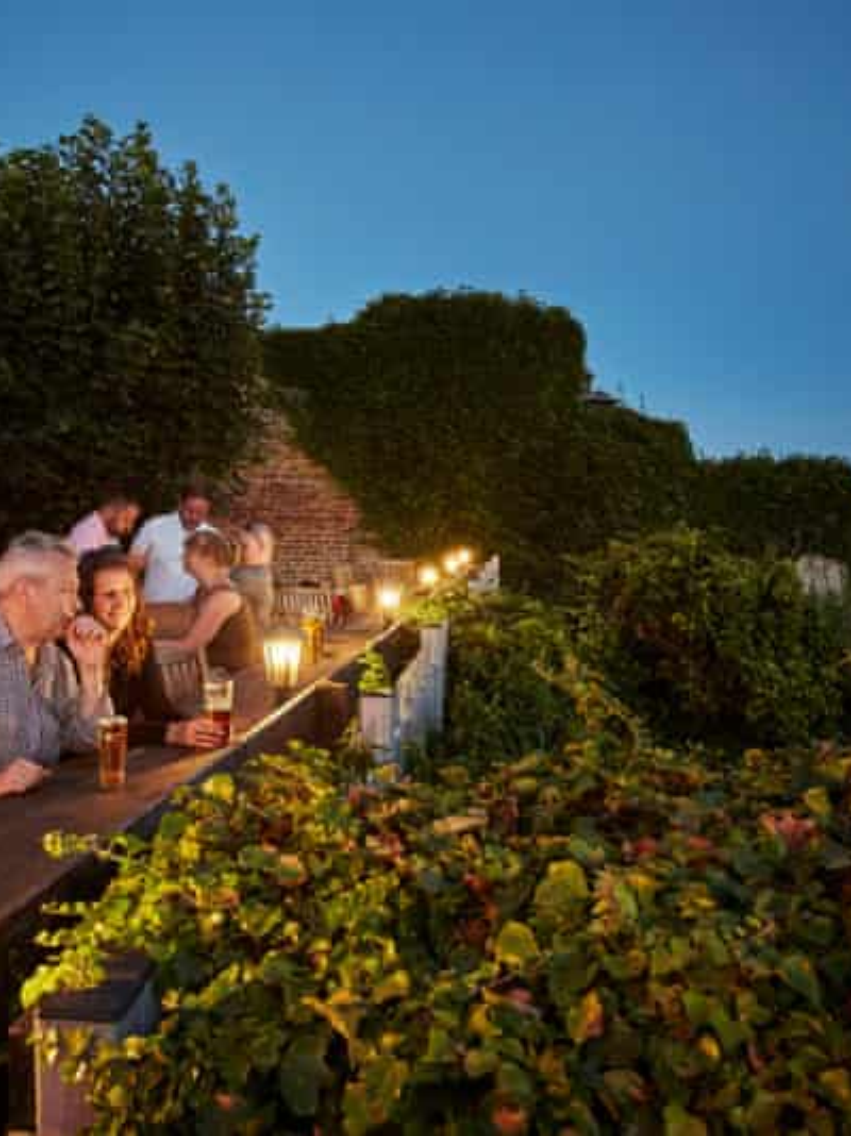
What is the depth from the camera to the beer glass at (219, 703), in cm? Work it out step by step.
Edge pixels: (219, 671), (219, 743)
Actual size across the view ≈ 23.8 cm
Size in the image = 743 − 671 = 72 px
Focal length ≈ 970 px
Distance = focal length × actual size ÷ size in the image = 970 × 23.8 ÷ 72 = 320.6 cm
